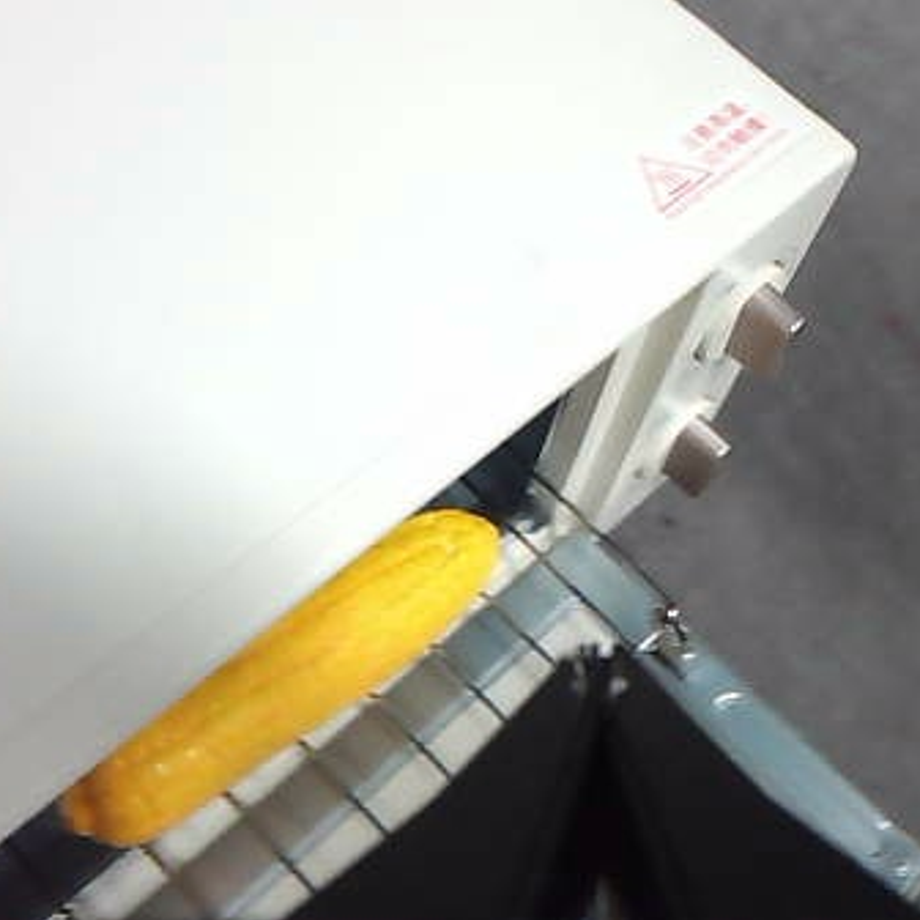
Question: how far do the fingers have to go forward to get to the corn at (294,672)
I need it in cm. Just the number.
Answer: 17.8

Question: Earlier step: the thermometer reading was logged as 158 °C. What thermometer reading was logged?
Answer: The logged reading was 158 °C.

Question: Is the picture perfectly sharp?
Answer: No, it looks somewhat soft and blurry.

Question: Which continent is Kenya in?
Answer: Kenya is in Africa.

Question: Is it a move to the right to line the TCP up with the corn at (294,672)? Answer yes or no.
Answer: No

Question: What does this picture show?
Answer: A yellow ear of corn lies on a wire rack at the open front of a white toaster oven, with dark gripper fingers at the bottom edge.

